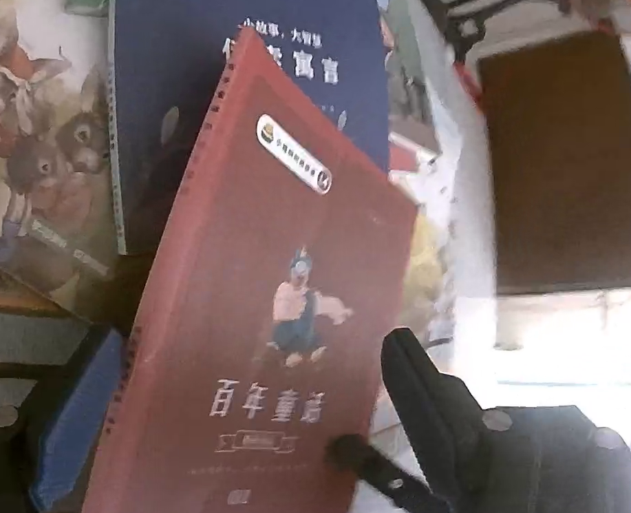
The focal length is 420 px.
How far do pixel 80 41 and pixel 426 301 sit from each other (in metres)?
0.28

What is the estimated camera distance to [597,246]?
0.45 metres

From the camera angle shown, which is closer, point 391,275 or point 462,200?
point 391,275

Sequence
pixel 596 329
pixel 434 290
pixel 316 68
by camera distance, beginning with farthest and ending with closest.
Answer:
pixel 596 329
pixel 434 290
pixel 316 68

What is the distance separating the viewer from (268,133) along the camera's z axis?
0.505ft

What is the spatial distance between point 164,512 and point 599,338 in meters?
1.80

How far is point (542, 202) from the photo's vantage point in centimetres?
50.3

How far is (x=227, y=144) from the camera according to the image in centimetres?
13.7

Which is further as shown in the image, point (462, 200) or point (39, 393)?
point (462, 200)

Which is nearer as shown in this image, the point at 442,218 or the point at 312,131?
the point at 312,131

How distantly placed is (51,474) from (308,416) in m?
0.15

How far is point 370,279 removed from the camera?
0.746 ft

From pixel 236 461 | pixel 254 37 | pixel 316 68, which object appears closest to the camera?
pixel 254 37

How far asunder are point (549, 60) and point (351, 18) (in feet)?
1.62

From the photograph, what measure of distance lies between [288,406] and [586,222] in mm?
470

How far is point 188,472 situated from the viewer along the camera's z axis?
0.461ft

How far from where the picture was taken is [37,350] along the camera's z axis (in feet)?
0.38

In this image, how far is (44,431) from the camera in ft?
0.21

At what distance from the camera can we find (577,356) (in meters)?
1.50

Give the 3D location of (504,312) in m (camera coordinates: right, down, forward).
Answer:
(0.791, 0.242, 1.627)

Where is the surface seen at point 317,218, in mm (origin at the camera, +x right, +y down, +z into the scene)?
(1, -17, 187)

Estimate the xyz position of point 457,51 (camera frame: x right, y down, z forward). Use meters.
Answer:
(0.184, -0.244, 0.456)

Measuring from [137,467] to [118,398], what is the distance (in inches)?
1.12
